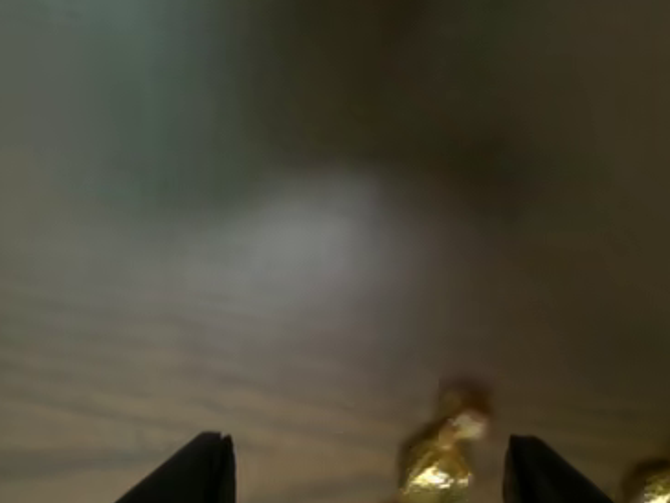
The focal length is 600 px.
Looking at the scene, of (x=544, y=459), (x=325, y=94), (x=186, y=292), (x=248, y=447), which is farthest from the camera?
(x=248, y=447)

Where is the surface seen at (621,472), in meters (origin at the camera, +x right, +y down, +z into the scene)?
(0.097, 0.075, 0.195)

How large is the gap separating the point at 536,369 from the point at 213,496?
116 millimetres

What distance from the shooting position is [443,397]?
0.579 feet

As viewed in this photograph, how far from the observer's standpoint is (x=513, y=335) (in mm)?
167

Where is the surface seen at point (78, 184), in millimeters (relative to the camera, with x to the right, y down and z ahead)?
(-59, -15, 143)

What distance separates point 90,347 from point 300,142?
0.079 meters

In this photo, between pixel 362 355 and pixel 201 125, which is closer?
pixel 201 125

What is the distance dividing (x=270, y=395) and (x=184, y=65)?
0.092 m

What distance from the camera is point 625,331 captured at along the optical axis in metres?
0.169

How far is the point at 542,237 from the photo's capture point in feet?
0.503

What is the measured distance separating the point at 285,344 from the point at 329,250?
0.031 meters

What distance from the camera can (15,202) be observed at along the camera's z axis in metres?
0.145

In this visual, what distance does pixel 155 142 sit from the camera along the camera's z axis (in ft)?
0.455

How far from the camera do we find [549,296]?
0.162m

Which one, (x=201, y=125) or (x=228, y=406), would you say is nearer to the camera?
(x=201, y=125)

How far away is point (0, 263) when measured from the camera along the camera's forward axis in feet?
0.495

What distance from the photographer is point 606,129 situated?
141 millimetres

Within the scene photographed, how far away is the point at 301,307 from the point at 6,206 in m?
0.074

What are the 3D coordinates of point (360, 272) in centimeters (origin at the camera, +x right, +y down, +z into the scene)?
(0.7, 0.6, 15.6)

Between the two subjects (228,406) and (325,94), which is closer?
(325,94)

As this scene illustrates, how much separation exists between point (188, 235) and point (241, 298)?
0.022 metres

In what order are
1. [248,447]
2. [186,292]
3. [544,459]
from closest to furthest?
[544,459]
[186,292]
[248,447]
